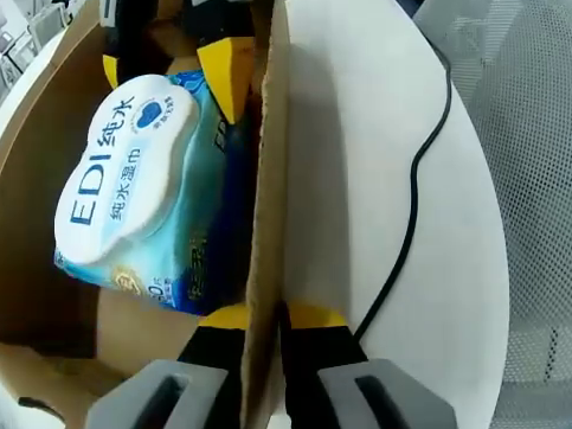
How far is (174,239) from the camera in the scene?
3.36 inches

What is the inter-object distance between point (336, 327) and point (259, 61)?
202mm

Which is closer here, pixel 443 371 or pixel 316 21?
pixel 443 371

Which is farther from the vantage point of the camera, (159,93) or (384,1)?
(384,1)

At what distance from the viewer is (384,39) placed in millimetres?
190

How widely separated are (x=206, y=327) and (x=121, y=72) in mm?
164

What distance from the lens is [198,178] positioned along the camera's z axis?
0.099 meters

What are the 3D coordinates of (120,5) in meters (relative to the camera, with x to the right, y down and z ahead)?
(-0.100, -0.126, 0.086)

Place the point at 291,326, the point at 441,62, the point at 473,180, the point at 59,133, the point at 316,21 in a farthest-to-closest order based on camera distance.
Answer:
the point at 316,21, the point at 441,62, the point at 473,180, the point at 59,133, the point at 291,326

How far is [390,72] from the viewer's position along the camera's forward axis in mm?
172

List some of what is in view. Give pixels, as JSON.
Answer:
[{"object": "brown cardboard shoe box", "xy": [269, 117]}]

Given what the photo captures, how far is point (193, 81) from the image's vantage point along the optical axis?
0.116 meters

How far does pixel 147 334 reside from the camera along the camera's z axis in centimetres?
12.1

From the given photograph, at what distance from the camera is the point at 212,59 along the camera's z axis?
9.6cm

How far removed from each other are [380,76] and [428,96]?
43 mm

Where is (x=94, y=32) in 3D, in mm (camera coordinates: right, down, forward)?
(-149, -140, 112)

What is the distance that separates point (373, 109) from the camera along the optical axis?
16.0 centimetres

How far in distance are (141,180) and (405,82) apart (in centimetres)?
20.0
